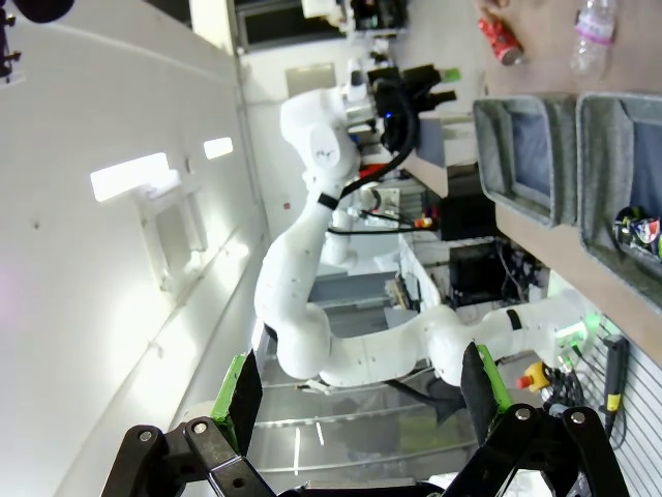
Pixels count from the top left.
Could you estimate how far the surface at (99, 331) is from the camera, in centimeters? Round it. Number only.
180
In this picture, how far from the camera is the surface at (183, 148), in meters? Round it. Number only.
3.27
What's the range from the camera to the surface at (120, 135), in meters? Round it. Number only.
2.24
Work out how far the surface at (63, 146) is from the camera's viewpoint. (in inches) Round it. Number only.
65
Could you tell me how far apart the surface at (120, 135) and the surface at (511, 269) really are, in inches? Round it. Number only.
116
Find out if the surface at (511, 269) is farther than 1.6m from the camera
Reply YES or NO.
YES
